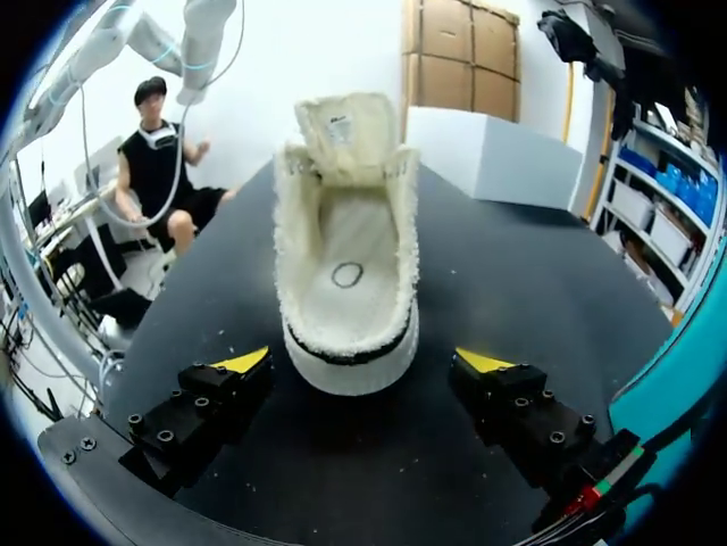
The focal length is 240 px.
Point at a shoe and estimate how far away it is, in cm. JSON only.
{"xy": [347, 262], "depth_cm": 19.3}
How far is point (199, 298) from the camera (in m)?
0.165
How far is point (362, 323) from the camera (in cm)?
14.1
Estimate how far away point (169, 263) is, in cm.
131.5
